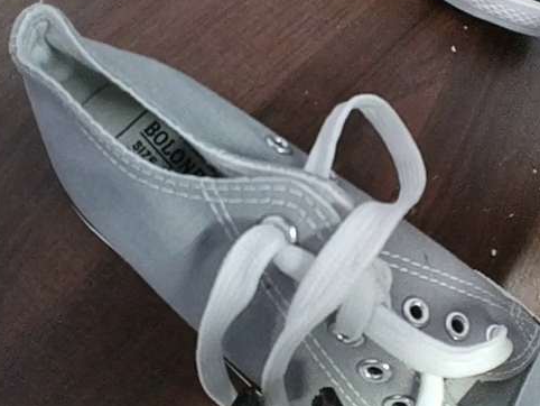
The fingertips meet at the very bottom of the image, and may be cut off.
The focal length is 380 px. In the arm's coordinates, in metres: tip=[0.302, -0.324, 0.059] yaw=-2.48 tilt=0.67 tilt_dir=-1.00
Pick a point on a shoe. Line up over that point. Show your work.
Shoe: pixel (304, 280)
Spot straight below the gripper: (284, 395)
Gap right in the picture ≈ 0.002 m
Gap up in the picture ≈ 0.033 m
Picture right, in the arm's axes = (cos(yaw), sin(yaw)) = (cos(-2.48), sin(-2.48)) = (-0.789, -0.614)
Picture up, in the arm's axes = (-sin(yaw), cos(yaw)) = (0.614, -0.789)
Move = gap right × picture right + gap up × picture up = 0.002 × (-0.789, -0.614) + 0.033 × (0.614, -0.789) = (0.019, -0.027) m
New position = tip + move = (0.302, -0.324) + (0.019, -0.027) = (0.321, -0.351) m
Length of the move = √(0.019² + (-0.027)²) = 0.033 m
Lined up to begin with (within 0.02 m)? 0.033 ≥ 0.02, so no
